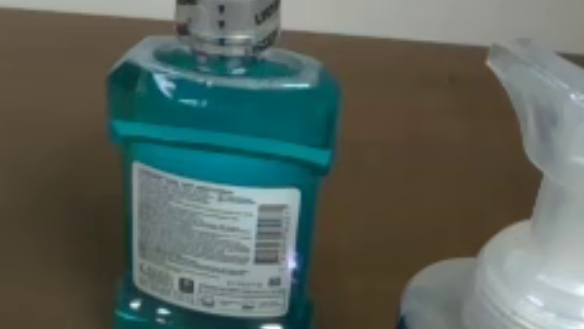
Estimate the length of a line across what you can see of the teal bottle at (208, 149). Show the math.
True size ≈ 7.1 cm
Opposite edges: (113, 138), (329, 165)
Size in pixels = sqrt((329 - 113)^2 + (165 - 138)^2) = 218 px
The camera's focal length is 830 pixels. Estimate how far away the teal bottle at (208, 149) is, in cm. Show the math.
Depth = focal length * true size / size in pixels = 830 * 7.1 / 218 = 27.0 cm
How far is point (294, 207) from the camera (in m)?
0.277
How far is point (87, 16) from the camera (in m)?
0.638
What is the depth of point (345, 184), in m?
0.451
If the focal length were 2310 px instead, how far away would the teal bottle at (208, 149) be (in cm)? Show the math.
Depth = focal length * true size / size in pixels = 2310 * 7.1 / 218 = 75.2 cm
